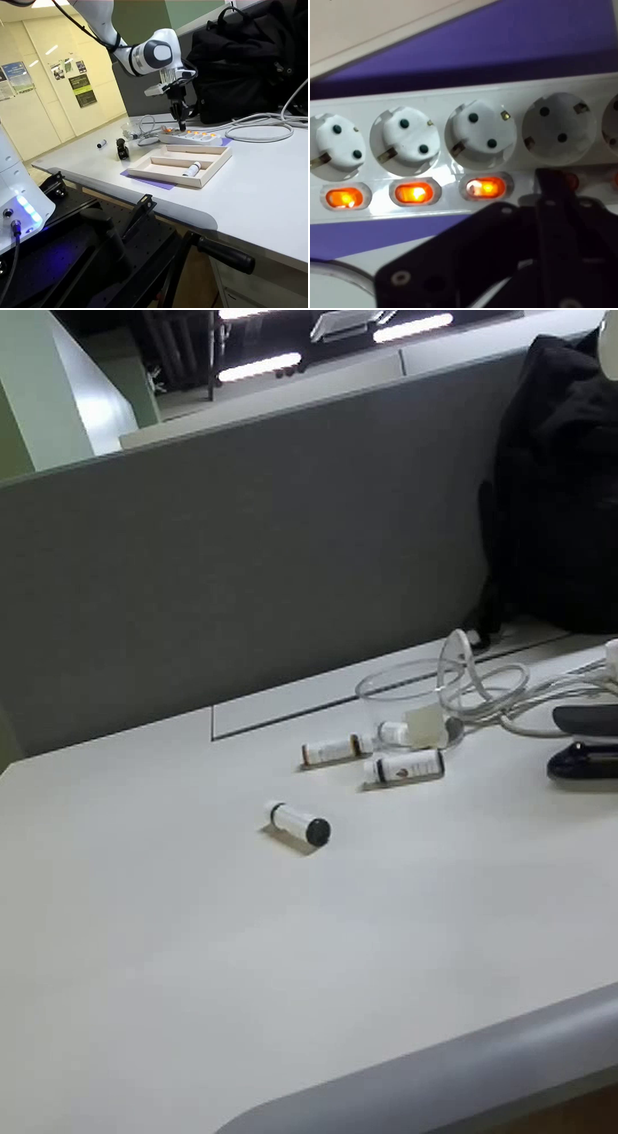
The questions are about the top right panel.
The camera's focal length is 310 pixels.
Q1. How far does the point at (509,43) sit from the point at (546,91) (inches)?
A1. approximately 2.0 in

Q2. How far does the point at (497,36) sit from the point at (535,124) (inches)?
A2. approximately 2.4 in

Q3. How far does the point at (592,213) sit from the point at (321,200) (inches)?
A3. approximately 6.1 in

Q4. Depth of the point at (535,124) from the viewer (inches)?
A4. approximately 7.1 in

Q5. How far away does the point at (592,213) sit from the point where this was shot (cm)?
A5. approximately 11.7 cm

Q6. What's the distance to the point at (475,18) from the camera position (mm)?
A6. approximately 192 mm

